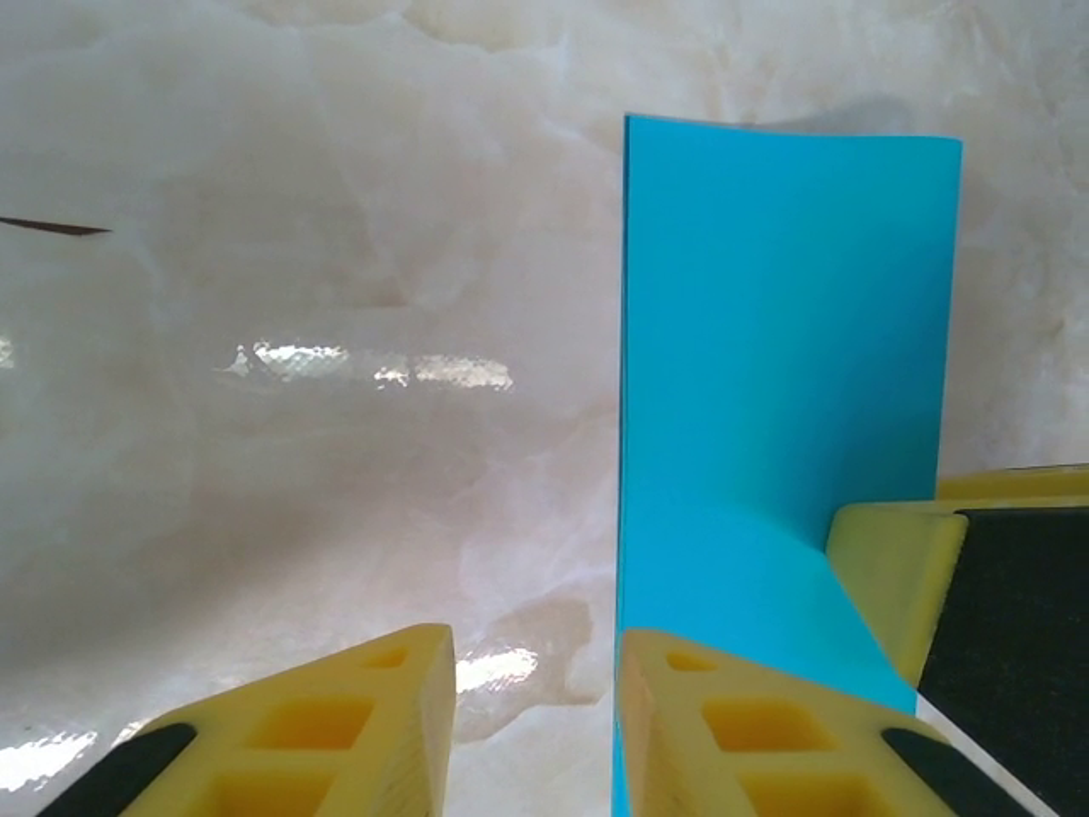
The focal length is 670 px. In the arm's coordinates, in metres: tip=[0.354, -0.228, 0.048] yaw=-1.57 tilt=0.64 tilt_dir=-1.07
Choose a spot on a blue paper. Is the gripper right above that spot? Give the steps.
Blue paper: pixel (788, 259)
Going straight down, the gripper lands at: (436, 577)
Gap right in the image: about 0.088 m
Gap up in the image: about 0.059 m
Image right, in the arm's axes = (cos(yaw), sin(yaw)) = (cos(-1.57), sin(-1.57)) = (0.001, -1.000)
Image up, in the arm's axes = (-sin(yaw), cos(yaw)) = (1.000, 0.001)
Move = gap right * image right + gap up * image up = 0.088 * (0.001, -1.000) + 0.059 * (1.000, 0.001) = (0.059, -0.088) m
Target = tip + move = (0.354, -0.228) + (0.059, -0.088) = (0.413, -0.316) m
Distance to move = sqrt(0.059^2 + (-0.088)^2) = 0.106 m
Lined up (within 0.02 m)? 0.106 >= 0.02, so no
